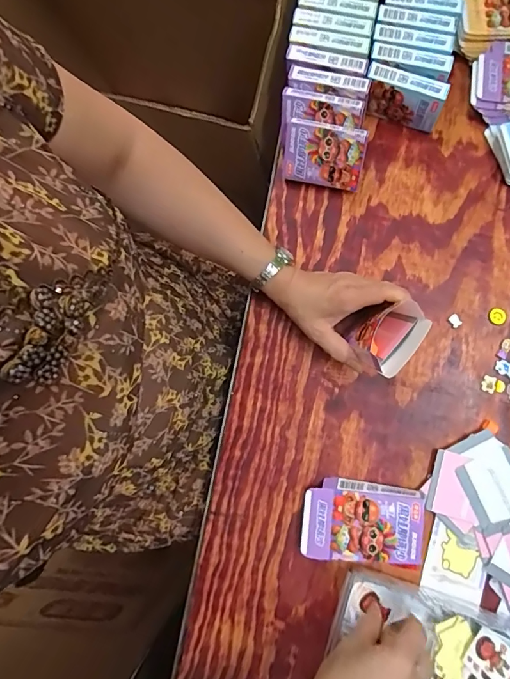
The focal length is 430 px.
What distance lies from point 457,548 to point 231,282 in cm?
40.7

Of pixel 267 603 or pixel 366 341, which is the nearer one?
pixel 366 341

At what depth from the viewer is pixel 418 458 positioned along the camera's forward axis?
1.521ft

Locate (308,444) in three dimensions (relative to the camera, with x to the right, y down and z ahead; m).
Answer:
(0.063, 0.114, 0.484)

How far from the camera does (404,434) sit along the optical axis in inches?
18.49

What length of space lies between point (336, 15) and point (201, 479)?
560 mm

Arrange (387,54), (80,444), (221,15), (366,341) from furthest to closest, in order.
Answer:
(221,15), (387,54), (366,341), (80,444)

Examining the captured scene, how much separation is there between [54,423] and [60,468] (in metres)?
0.025

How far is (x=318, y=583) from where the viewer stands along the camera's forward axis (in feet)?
1.532

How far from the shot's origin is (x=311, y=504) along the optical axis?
45.8 cm

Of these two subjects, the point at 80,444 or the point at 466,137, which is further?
the point at 466,137

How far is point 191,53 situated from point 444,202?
0.567 meters

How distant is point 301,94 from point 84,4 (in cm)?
55.2

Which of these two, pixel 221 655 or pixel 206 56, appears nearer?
pixel 221 655

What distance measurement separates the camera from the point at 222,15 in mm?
690

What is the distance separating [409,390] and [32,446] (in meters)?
0.365

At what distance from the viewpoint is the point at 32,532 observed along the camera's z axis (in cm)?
25.0

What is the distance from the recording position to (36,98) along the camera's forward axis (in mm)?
287

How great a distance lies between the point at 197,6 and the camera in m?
0.698

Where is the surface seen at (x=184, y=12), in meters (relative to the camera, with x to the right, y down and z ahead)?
(-0.112, -0.551, 0.715)

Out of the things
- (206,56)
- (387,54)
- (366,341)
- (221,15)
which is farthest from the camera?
(206,56)

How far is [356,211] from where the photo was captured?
50.7 cm

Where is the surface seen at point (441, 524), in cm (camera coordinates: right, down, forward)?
(20.0, 19.4, 44.9)
